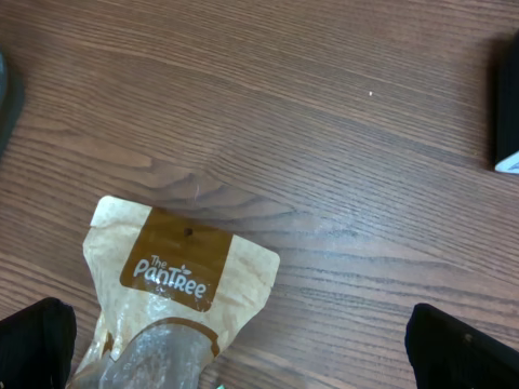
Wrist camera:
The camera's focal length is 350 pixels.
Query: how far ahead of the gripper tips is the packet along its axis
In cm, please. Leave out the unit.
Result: 13.0
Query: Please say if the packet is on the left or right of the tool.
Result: left
